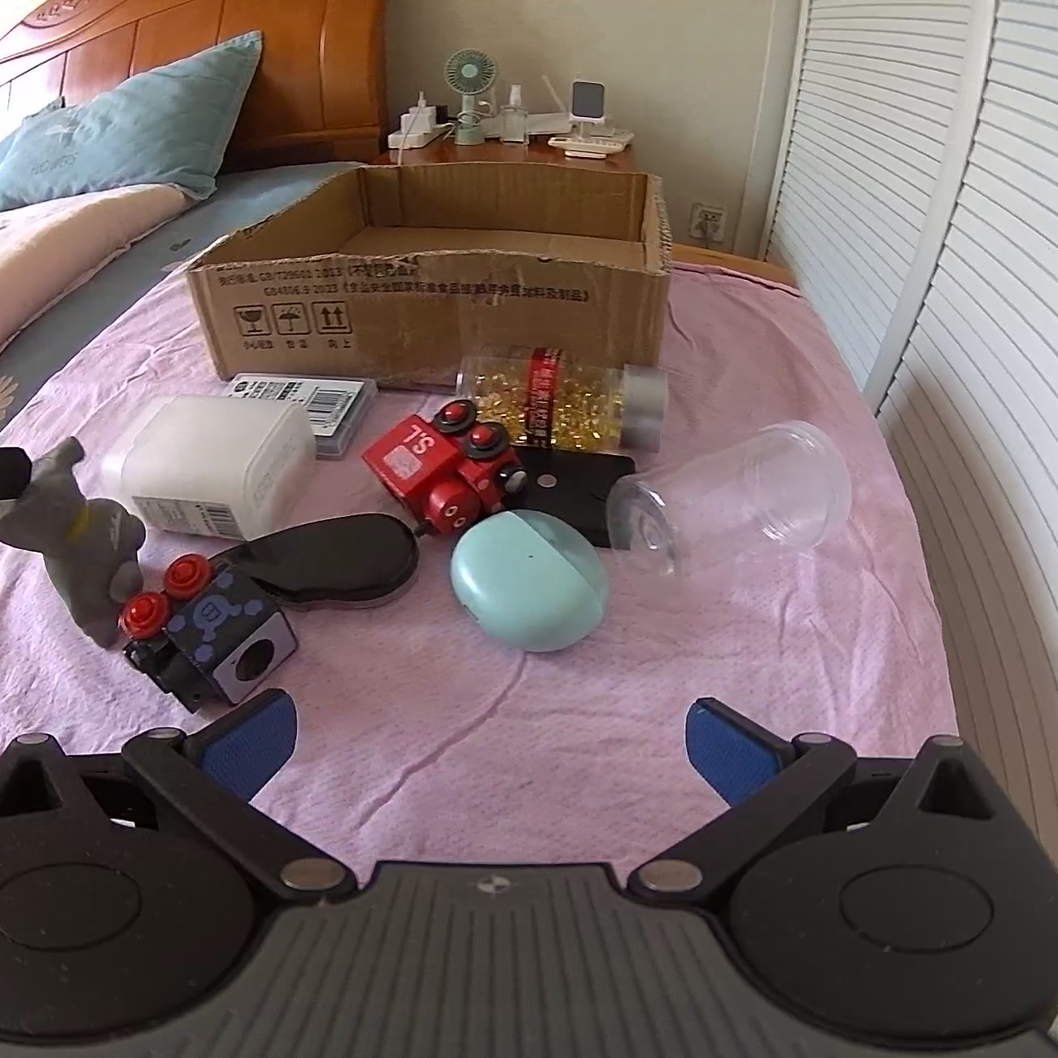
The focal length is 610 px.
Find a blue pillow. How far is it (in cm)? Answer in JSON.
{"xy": [163, 126], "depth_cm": 79.2}
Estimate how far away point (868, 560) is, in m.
0.233
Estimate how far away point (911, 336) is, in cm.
52.0
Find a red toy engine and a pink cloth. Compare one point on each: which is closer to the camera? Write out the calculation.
Red toy engine: pixel (452, 468), depth ≈ 23.3 cm
Pink cloth: pixel (443, 744), depth ≈ 19.0 cm
Compare the depths: 19.0 < 23.3
Closer to the camera: pink cloth
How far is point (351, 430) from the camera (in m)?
0.290
